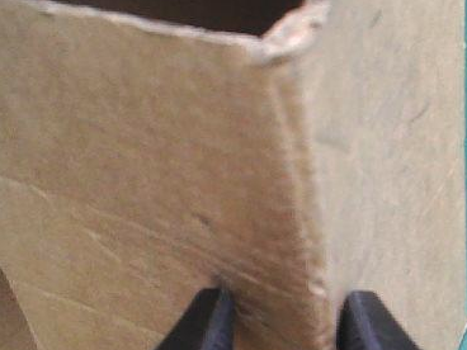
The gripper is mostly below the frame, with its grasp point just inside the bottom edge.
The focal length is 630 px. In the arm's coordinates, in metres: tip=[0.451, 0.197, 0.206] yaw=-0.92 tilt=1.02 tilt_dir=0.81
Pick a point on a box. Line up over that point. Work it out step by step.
Box: at (131, 123)
Where the gripper would land: (287, 334)
Offset right in the image ≈ -0.017 m
Offset up in the image ≈ 0.022 m
Image right, in the arm's axes = (cos(yaw), sin(yaw)) = (cos(-0.92), sin(-0.92)) = (0.606, -0.796)
Image up, in the arm's axes = (-sin(yaw), cos(yaw)) = (0.796, 0.606)
Move = offset right × image right + offset up × image up = -0.017 × (0.606, -0.796) + 0.022 × (0.796, 0.606) = (0.007, 0.027) m
Target = tip + move = (0.451, 0.197) + (0.007, 0.027) = (0.458, 0.224) m
Distance to move = √(0.007² + 0.027²) = 0.028 m
Lined up before moving (within 0.02 m)? 0.028 ≥ 0.02, so no
